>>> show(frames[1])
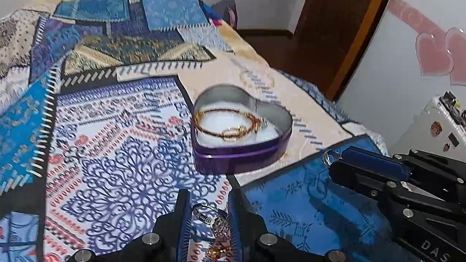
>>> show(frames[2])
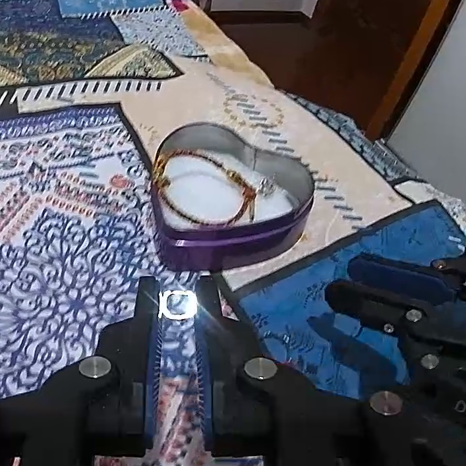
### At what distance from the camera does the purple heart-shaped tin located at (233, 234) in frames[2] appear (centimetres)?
21.1 centimetres

